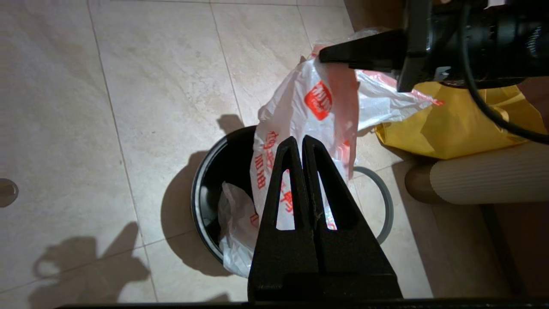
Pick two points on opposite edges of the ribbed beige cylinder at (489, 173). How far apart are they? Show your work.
Physical size ≈ 13.3 cm
Opposite edges: (489, 152), (490, 203)
Size in the image = sqrt((490 - 489)^2 + (203 - 152)^2) = 51 px
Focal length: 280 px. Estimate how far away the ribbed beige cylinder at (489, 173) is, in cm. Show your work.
Depth = focal length * physical size / size in the image = 280 * 13.3 / 51 = 73.0 cm
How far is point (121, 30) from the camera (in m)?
0.716
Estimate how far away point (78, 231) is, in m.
0.591
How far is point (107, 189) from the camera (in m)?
0.625
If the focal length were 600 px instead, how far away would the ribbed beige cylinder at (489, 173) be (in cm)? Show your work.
Depth = focal length * physical size / size in the image = 600 * 13.3 / 51 = 156.5 cm
